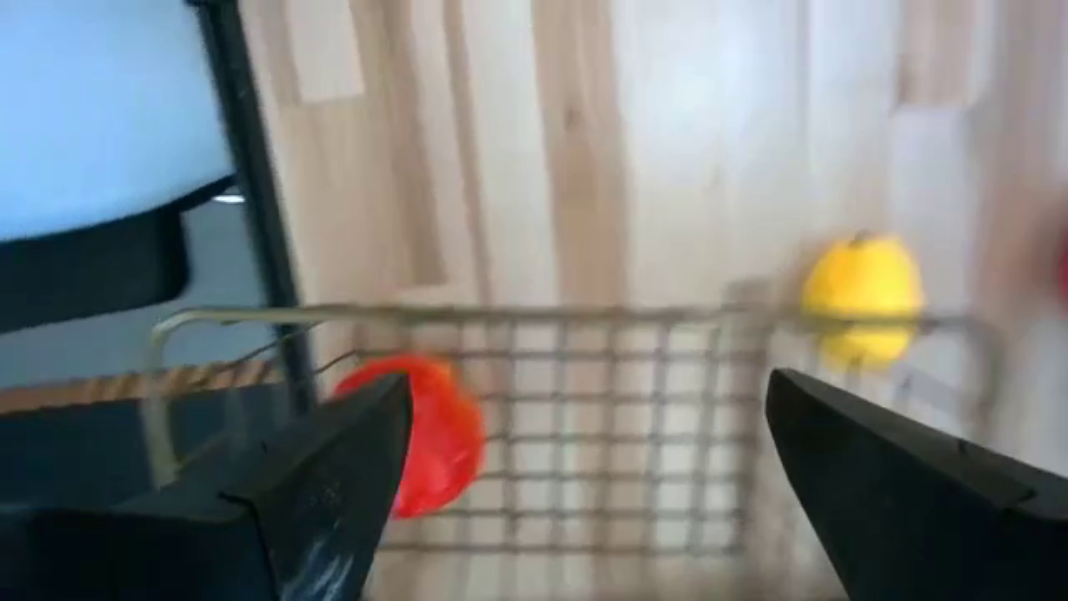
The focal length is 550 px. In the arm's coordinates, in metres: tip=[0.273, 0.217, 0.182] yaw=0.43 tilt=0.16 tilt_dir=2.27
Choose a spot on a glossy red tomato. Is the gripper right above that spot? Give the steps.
Glossy red tomato: at (446, 443)
Where the gripper would land: (576, 265)
Error right in the picture: about -0.059 m
Error up in the picture: about -0.074 m
Picture right, in the arm's axes = (cos(yaw), sin(yaw)) = (cos(0.43), sin(0.43)) = (0.909, 0.417)
Picture up, in the arm's axes = (-sin(yaw), cos(yaw)) = (-0.417, 0.909)
Move = error right * picture right + error up * picture up = -0.059 * (0.909, 0.417) + (-0.074) * (-0.417, 0.909) = (-0.023, -0.092) m
Target = tip + move = (0.273, 0.217) + (-0.023, -0.092) = (0.250, 0.125) m
Length of the move = sqrt((-0.023)^2 + (-0.092)^2) = 0.095 m
Lined up (within 0.02 m)? 0.095 >= 0.02, so no
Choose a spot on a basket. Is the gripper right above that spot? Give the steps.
Basket: at (628, 503)
Where the gripper would land: (576, 265)
Error right in the picture: about 0.033 m
Error up in the picture: about -0.143 m
Picture right, in the arm's axes = (cos(yaw), sin(yaw)) = (cos(0.43), sin(0.43)) = (0.909, 0.417)
Picture up, in the arm's axes = (-sin(yaw), cos(yaw)) = (-0.417, 0.909)
Move = error right * picture right + error up * picture up = 0.033 * (0.909, 0.417) + (-0.143) * (-0.417, 0.909) = (0.090, -0.116) m
Target = tip + move = (0.273, 0.217) + (0.090, -0.116) = (0.363, 0.101) m
Length of the move = sqrt(0.090^2 + (-0.116)^2) = 0.147 m
Lined up (within 0.02 m)? 0.147 >= 0.02, so no
